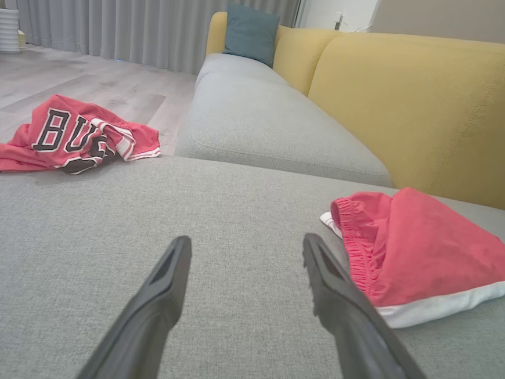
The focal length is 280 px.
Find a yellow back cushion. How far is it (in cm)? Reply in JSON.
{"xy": [458, 107], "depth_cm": 61.9}
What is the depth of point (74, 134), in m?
0.352
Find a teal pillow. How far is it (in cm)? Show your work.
Position in the image: (252, 24)
Edge pixels: (226, 31), (275, 38)
Span in the image = √((275 - 226)² + (38 - 31)²) = 49 px
Real span ≈ 43.7 cm
Distance = focal length × real span / span in the image = 280 × 43.7 / 49 = 249.7 cm
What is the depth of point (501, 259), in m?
0.314
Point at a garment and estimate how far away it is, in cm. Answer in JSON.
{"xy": [74, 136], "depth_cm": 35.1}
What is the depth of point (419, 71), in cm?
75.1
